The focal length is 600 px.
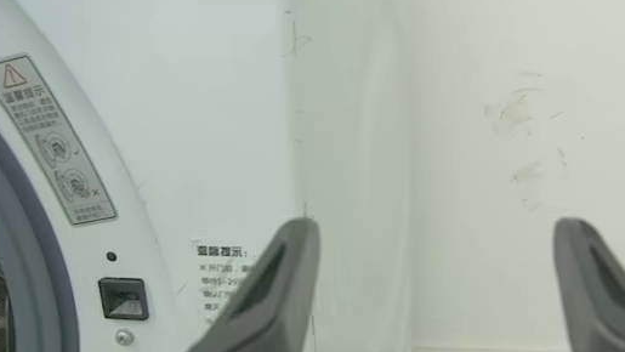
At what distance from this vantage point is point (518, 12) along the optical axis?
799mm

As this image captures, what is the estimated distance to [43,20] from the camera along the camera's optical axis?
0.263 m

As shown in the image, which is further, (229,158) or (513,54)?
(513,54)

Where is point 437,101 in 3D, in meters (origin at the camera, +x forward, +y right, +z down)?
(0.864, 0.181, -0.110)

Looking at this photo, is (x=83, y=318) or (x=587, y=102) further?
(x=587, y=102)

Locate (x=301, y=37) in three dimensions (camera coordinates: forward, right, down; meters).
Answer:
(0.252, -0.004, -0.056)

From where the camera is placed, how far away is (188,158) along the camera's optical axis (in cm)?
26.4

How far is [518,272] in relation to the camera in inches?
35.10

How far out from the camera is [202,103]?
25.6 cm

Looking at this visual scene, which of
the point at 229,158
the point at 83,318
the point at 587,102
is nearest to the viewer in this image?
the point at 229,158

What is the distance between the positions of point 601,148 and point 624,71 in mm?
113

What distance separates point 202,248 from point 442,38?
65.2 cm

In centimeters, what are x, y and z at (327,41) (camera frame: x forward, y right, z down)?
(29.4, 0.7, -6.4)

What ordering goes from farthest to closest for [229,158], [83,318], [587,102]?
[587,102], [83,318], [229,158]

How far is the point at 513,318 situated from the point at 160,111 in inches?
31.38

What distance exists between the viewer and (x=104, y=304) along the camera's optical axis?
31.7cm

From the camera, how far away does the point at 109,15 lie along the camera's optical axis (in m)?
0.255

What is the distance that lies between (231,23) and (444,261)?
0.748 m

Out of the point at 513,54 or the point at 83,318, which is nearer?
the point at 83,318

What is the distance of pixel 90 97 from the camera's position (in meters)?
0.268

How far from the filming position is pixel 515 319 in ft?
2.996

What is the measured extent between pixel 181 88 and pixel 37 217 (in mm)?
117

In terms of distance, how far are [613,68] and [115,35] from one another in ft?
2.366
